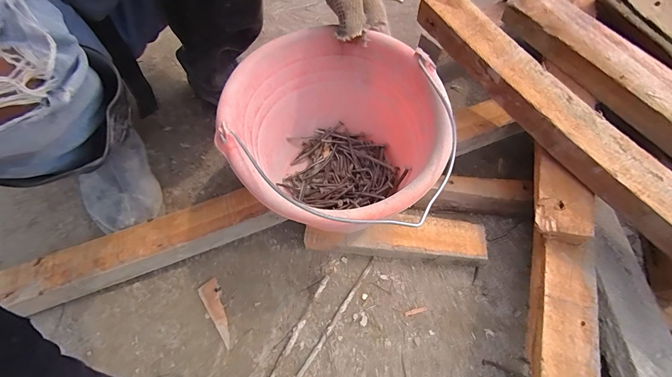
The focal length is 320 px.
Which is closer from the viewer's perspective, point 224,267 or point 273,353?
point 273,353

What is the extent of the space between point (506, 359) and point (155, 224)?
0.514 m

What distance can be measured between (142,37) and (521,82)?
0.533m

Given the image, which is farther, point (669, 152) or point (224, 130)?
point (669, 152)

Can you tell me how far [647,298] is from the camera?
0.403 metres

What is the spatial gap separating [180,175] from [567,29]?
625 mm

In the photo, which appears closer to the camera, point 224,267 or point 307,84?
point 307,84

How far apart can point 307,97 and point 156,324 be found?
0.371m

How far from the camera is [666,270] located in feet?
1.367

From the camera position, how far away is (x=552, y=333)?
1.156 feet

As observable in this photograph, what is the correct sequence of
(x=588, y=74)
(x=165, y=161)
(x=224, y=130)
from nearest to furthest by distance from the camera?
(x=224, y=130) < (x=588, y=74) < (x=165, y=161)

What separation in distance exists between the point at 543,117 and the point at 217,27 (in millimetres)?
419

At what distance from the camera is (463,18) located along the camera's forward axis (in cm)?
44.0

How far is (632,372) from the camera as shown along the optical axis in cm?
36.3

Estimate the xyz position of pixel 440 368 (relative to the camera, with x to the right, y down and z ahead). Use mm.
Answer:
(137, 237, 417)

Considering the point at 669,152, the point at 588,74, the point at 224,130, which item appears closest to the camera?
the point at 224,130

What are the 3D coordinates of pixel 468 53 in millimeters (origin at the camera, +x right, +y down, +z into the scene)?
(179, -183, 431)

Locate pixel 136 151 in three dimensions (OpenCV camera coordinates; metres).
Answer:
(-0.315, -0.059, 0.503)

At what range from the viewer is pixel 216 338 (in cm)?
42.6

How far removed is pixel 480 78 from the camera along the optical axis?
0.435 metres

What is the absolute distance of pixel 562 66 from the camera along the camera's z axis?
0.452m

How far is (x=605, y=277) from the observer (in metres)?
0.421

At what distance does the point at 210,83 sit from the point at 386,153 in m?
0.313
